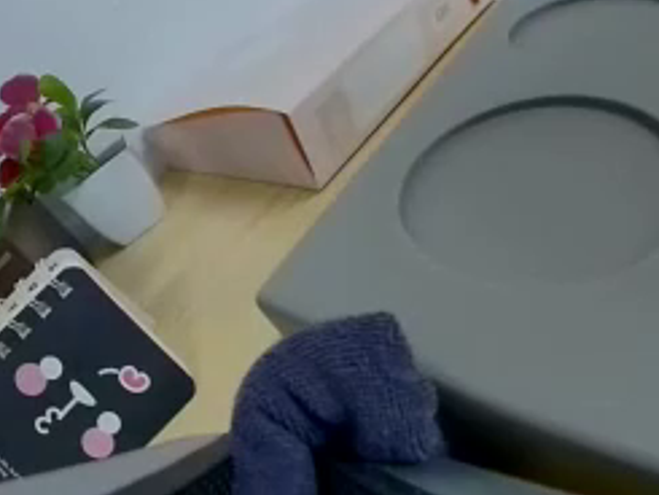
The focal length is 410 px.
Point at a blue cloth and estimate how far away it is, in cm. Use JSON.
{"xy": [337, 388], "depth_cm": 9.4}
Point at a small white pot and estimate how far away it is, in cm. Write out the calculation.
Position in the image: (117, 203)
Edge pixels: (86, 226), (149, 175)
Size in pixels = √((149 − 86)² + (226 − 175)²) = 81 px
True size ≈ 6.5 cm
Distance = focal length × true size / size in pixels = 410 × 6.5 / 81 = 32.9 cm
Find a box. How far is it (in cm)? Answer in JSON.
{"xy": [283, 106], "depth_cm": 20.9}
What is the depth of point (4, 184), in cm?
27.8
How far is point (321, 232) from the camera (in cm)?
12.9
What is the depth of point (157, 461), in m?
0.08
